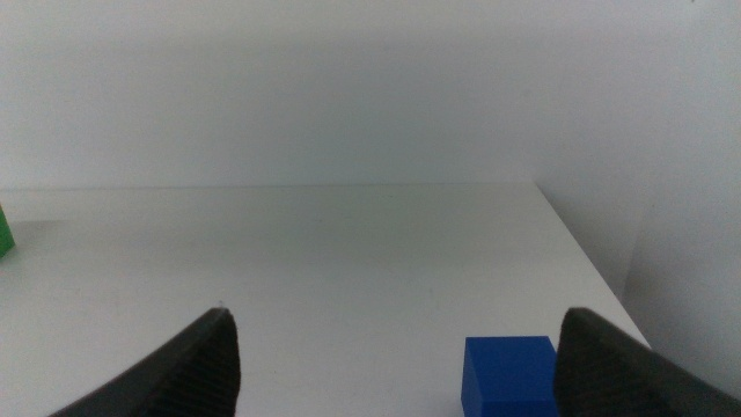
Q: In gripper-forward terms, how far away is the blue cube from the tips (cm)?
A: 13.4
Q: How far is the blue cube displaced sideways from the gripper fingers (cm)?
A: right by 6.8
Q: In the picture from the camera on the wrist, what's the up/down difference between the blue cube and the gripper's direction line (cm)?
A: down by 10.7
